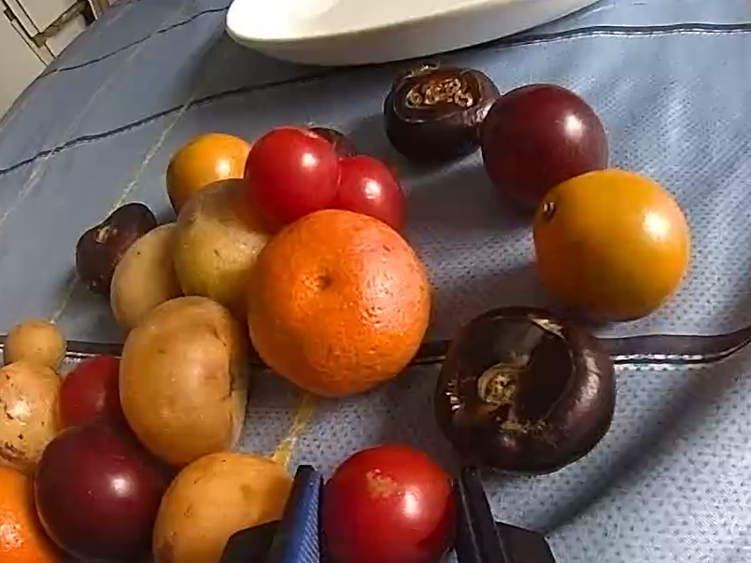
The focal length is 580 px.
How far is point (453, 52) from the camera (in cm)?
24.0
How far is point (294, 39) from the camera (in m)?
0.221
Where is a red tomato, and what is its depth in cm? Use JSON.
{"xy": [388, 504], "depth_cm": 10.6}
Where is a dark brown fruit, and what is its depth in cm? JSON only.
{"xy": [523, 400], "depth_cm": 11.8}
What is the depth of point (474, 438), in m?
0.120
